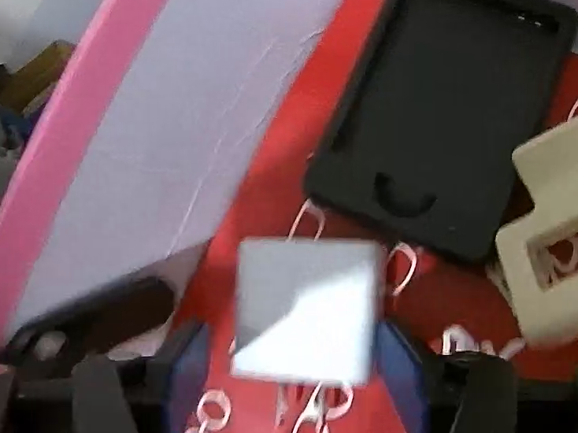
Could you estimate how far the white block at (306, 310) is from the camera? A rough figure will do.
Answer:
0.15m.
Does a 0.055m opening suffice to grasp the white block at (306, 310) across its width? Answer yes or no.
Answer:
Yes.
